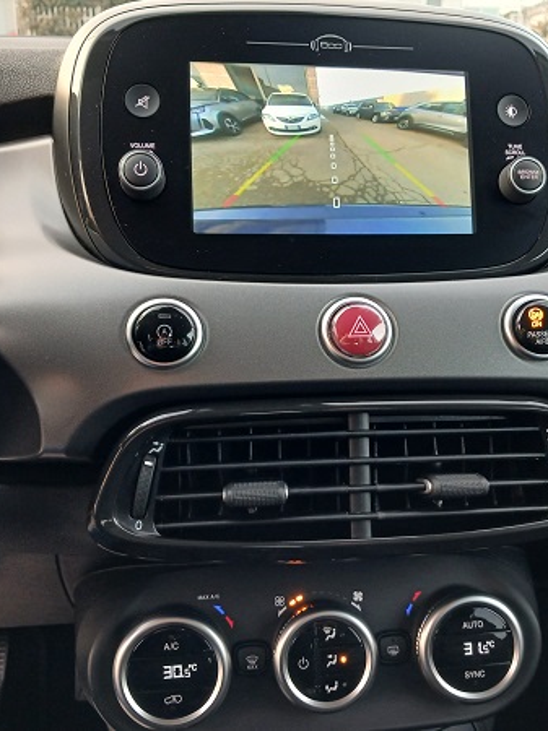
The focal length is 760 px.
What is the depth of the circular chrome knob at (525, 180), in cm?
41.9
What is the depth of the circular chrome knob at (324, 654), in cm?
44.6
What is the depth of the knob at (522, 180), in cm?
41.9
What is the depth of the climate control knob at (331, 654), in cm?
44.6
